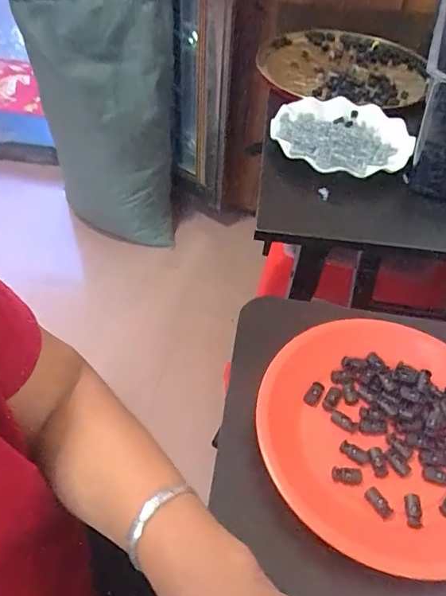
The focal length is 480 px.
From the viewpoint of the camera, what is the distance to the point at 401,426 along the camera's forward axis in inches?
14.86

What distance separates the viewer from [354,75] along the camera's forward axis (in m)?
0.830

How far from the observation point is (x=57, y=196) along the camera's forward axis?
2.007 metres

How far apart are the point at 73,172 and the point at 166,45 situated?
48.1cm

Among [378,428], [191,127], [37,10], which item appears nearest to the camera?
[378,428]

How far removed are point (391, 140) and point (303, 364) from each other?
0.390 m

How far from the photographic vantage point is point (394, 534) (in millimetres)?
326

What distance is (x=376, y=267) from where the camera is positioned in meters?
0.719

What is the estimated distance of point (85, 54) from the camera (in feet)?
3.893

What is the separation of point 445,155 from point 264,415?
404mm

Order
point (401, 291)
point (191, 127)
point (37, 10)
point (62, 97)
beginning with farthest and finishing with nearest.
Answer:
1. point (191, 127)
2. point (62, 97)
3. point (37, 10)
4. point (401, 291)

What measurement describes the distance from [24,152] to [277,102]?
4.540 ft

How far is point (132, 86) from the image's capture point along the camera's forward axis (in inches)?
50.41

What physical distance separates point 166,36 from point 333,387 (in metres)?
1.166

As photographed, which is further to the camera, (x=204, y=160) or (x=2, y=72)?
(x=2, y=72)

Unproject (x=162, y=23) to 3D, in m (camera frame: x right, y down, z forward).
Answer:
(-0.157, -0.713, 1.231)

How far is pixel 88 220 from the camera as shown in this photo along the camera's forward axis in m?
1.614

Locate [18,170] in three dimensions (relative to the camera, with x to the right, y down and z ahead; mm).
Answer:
(-807, -503, 1860)

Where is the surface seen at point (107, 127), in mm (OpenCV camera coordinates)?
(-325, -479, 1332)

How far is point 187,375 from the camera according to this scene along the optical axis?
1837 millimetres

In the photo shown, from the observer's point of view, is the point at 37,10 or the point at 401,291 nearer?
the point at 401,291

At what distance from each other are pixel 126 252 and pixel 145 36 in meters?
0.745
